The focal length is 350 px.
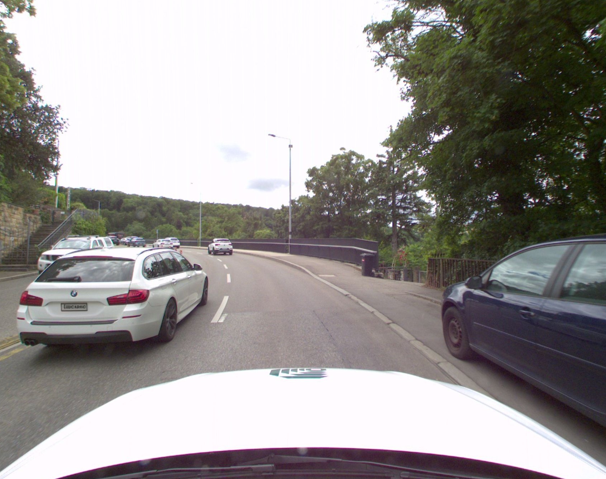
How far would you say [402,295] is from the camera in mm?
9026

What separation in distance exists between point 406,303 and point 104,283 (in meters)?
5.99

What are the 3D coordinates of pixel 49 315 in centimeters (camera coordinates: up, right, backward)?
(-81, -274, -367)

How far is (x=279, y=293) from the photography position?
32.4 feet

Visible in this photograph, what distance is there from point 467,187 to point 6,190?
18974 mm

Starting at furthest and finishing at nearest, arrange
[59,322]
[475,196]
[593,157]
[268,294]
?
[268,294] > [475,196] > [593,157] > [59,322]

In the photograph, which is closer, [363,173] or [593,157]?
[593,157]

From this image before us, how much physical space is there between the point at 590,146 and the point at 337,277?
29.2ft

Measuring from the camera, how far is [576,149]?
582cm

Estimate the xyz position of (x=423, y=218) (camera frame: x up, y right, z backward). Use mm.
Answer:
(1478, 8447, -24706)

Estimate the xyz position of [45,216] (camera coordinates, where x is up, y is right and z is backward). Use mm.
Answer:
(1600, -18027, -23684)

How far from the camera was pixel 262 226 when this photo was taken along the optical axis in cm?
5075

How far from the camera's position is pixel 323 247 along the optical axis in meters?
22.5

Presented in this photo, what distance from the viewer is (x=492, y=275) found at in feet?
11.8

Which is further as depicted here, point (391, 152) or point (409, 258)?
point (409, 258)

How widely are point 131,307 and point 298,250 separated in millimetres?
23899

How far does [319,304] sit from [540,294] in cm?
555

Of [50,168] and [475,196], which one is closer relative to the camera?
[475,196]

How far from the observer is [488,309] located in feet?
11.5

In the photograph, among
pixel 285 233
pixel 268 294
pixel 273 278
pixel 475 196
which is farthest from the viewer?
pixel 285 233

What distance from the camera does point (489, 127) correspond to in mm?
4963

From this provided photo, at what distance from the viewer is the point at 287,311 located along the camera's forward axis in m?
7.37

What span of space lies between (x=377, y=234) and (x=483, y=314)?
89.4 feet
